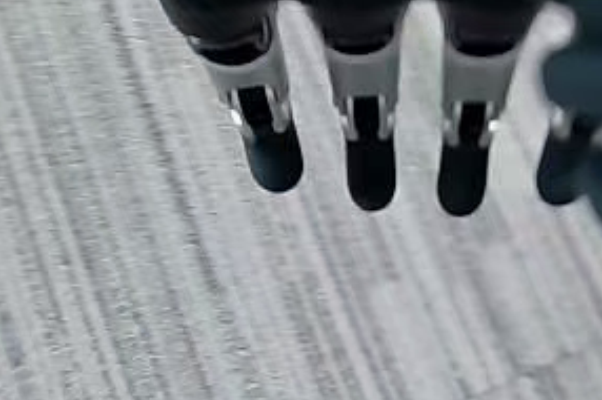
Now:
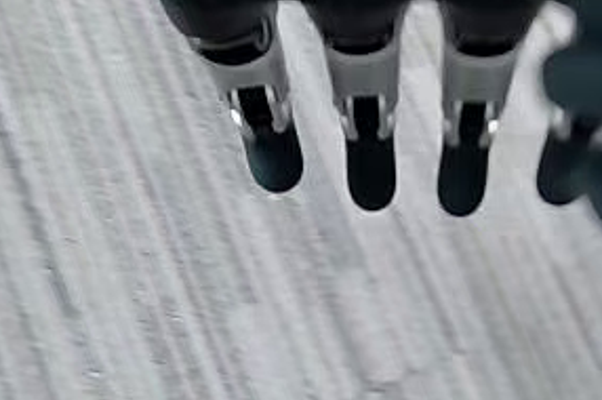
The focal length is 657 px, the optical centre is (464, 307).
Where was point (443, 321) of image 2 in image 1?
[595, 297]
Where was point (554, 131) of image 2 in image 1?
on the gripper
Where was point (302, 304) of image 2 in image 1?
[447, 279]
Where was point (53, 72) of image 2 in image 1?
hidden
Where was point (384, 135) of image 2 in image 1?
on the gripper
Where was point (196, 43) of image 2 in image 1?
on the gripper
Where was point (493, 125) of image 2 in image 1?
on the gripper
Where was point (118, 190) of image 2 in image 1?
hidden
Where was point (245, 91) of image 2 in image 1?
on the gripper
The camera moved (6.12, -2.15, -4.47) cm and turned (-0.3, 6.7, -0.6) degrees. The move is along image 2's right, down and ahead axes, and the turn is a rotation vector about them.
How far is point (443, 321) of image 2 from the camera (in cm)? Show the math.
In image 1: (595, 297)
Lens distortion: small
Without the rotation = (595, 297) rotated by (0.3, -6.7, 0.6) degrees = (517, 295)
Parallax in x = 517 - 443 = 74 px
Pixels from centre = 517 - 464 = 53 px
Depth = (focal length * move right - pixels from centre * move ahead) / parallax = (657 * 6.12 - 53 * (-4.47)) / 74 = (4020.84 - (-236.91)) / 74 = 4257.75 / 74 = 57.5 cm
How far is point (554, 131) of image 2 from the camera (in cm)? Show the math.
In image 1: it moves with the camera, so can't triangulate
Depth by eye ≈ 14.1 cm
